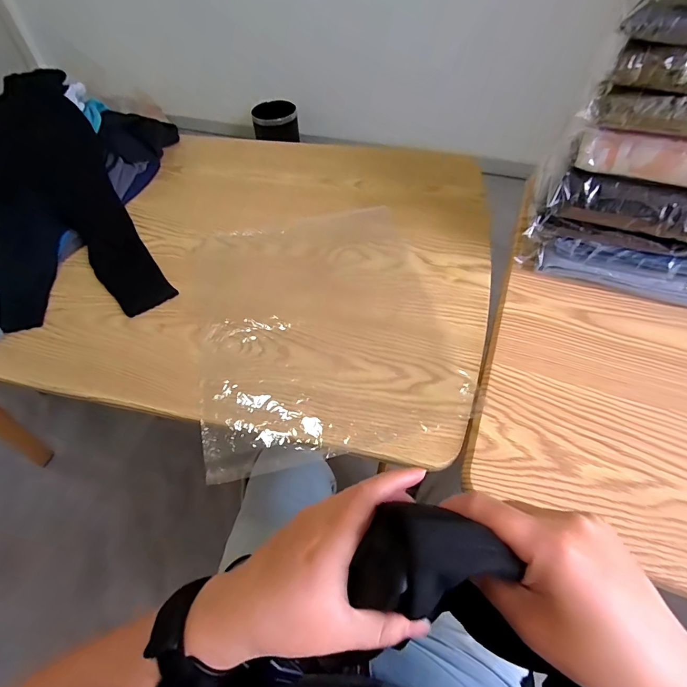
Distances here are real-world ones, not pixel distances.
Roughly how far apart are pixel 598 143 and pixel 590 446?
297 mm

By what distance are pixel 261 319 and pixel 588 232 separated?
39.9 centimetres

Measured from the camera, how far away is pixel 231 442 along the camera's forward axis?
40.3 centimetres

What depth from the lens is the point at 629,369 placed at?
1.399ft

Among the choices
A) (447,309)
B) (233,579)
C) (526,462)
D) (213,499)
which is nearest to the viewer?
(233,579)

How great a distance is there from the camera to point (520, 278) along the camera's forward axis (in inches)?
20.59

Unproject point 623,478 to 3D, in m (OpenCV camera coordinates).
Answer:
(0.257, 0.125, 0.359)

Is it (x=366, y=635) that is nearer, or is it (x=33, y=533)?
(x=366, y=635)

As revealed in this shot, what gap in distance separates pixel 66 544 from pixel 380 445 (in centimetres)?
119.1

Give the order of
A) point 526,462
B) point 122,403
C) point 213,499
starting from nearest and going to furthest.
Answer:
point 526,462
point 122,403
point 213,499

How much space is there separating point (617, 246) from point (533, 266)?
0.09 metres

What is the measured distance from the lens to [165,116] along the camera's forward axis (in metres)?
2.28

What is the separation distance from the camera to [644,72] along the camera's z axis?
339 millimetres

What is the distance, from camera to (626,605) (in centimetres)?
17.5

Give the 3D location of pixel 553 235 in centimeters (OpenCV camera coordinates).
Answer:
(25.3, -13.0, 48.4)

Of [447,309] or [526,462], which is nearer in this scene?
[526,462]

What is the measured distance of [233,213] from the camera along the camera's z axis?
622mm

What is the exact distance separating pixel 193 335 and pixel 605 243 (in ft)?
1.65

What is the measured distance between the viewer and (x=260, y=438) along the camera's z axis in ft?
1.30

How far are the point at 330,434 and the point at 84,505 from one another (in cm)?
110.6

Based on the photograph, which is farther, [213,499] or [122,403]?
[213,499]

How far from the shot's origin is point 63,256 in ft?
1.89

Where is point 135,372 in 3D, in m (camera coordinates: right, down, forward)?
(-0.250, 0.035, 0.457)
